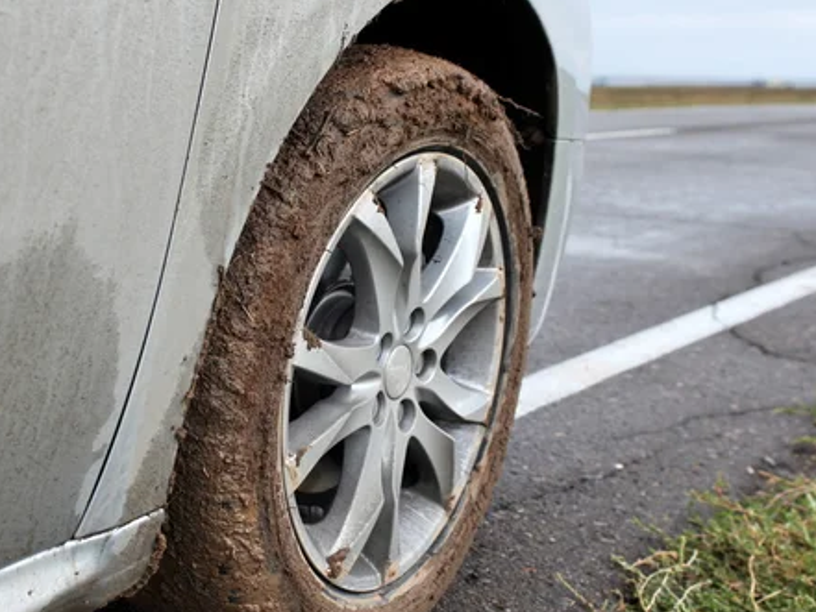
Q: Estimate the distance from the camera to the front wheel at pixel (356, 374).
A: 1.72 meters
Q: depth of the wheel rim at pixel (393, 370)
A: 1.77 meters
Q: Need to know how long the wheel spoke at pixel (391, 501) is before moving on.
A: 0.18 meters
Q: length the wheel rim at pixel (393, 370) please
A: 0.46 meters
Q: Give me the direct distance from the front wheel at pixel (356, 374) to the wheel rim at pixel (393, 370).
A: 0.07 meters
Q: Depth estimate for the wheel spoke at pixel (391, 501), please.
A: 1.81 meters
